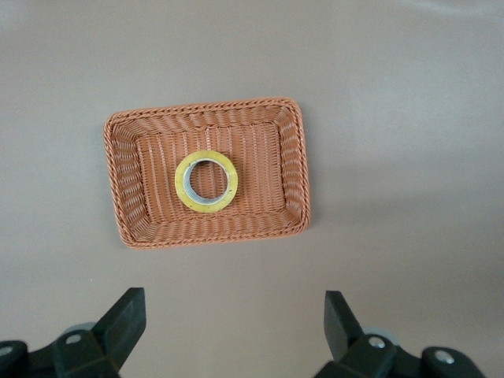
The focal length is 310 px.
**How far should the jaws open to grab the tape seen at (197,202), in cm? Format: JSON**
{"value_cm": 11.0}

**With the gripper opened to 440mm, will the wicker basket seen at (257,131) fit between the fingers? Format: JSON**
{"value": true}

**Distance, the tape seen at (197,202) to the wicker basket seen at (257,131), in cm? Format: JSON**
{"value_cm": 17.6}

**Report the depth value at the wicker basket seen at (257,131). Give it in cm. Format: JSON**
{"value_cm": 58.1}

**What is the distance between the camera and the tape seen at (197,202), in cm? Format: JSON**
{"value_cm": 54.5}

